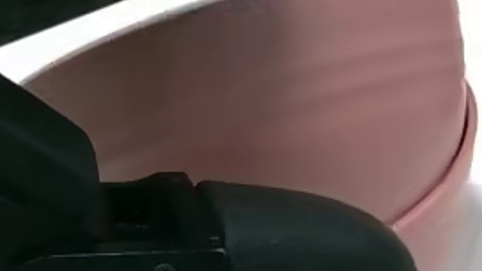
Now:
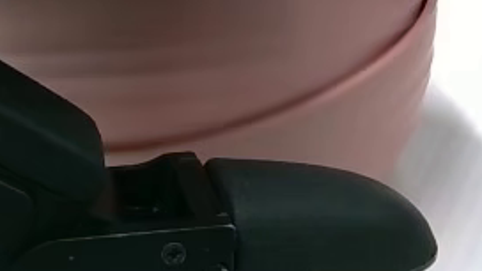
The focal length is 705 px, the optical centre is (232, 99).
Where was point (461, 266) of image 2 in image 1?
out of view
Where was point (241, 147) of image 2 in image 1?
out of view
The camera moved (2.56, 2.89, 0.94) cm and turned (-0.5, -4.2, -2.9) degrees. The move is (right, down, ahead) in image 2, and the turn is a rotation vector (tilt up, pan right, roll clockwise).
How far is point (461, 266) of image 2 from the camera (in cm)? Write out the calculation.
In image 1: out of view, so can't triangulate
Depth ≈ 17.2 cm
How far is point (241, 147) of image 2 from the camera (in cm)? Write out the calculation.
In image 1: out of view, so can't triangulate
Depth ≈ 13.3 cm
